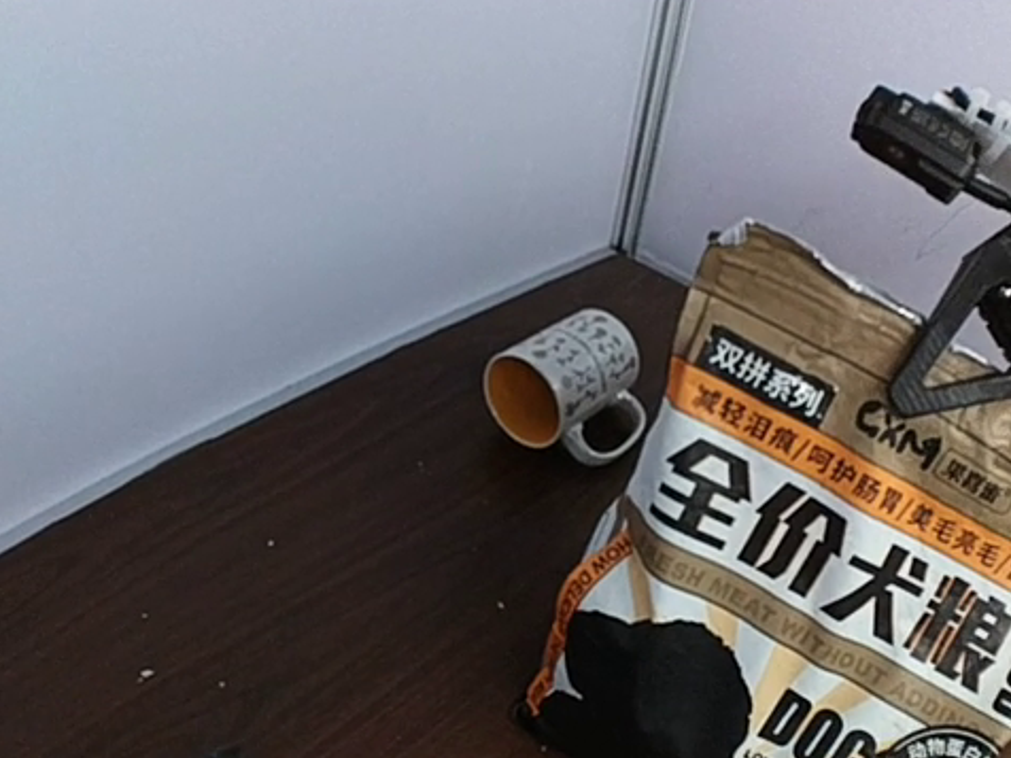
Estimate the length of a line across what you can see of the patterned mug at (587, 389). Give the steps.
True span ≈ 13.2 cm
Opposite edges: (505, 431), (638, 364)
Apparent span = √((638 − 505)² + (431 − 364)²) = 149 px
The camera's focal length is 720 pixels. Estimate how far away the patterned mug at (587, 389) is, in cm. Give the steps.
Depth = focal length × true span ÷ apparent span = 720 × 13.2 ÷ 149 = 63.8 cm
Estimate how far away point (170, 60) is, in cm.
41.2
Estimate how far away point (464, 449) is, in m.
0.611
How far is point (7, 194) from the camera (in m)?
0.367
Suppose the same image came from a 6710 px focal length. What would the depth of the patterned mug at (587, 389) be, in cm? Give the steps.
Depth = focal length × true span ÷ apparent span = 6710 × 13.2 ÷ 149 = 594.4 cm
